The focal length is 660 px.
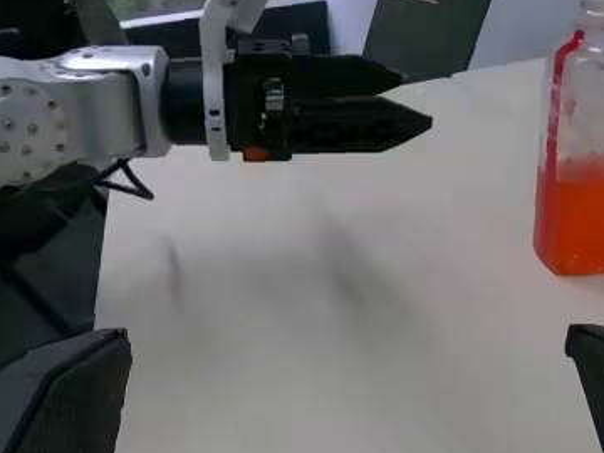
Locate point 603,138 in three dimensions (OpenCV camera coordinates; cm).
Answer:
(16.1, -4.6, 36.2)

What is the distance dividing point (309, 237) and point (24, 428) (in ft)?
1.277

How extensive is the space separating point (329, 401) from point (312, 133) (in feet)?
0.475

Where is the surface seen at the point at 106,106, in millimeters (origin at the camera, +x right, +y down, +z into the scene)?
(-102, -62, 350)

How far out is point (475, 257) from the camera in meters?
0.413

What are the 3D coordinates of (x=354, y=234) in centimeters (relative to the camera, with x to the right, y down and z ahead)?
(3.6, 0.6, 45.2)

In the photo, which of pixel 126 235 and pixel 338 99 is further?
pixel 126 235

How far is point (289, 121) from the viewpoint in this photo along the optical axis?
1.170 feet

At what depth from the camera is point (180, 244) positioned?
461mm

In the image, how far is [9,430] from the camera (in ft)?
0.211

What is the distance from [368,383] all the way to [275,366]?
48mm

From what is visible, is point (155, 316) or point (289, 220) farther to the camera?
point (289, 220)

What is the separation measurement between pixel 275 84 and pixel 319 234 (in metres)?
0.133

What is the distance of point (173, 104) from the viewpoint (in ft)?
1.179

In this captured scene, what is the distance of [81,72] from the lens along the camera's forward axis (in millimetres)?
348

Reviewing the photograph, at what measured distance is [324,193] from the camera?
512mm

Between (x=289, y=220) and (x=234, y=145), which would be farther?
(x=289, y=220)

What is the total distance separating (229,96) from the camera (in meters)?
0.352

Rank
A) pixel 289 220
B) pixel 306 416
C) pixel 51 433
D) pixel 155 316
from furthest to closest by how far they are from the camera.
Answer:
pixel 289 220
pixel 155 316
pixel 306 416
pixel 51 433

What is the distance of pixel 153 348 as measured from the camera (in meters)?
0.350

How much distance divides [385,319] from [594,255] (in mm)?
133

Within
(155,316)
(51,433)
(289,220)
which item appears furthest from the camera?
(289,220)

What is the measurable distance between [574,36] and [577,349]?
28.9 cm
